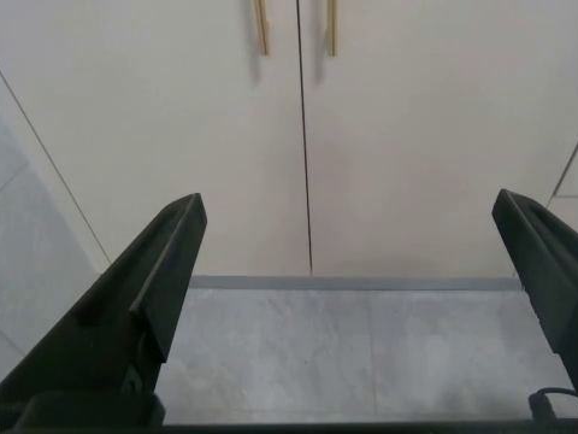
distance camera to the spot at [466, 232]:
696 mm
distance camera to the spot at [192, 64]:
527 mm
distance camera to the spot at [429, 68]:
497 mm
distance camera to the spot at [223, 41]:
501 mm
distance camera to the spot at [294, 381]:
783 mm
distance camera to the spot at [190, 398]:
779 mm
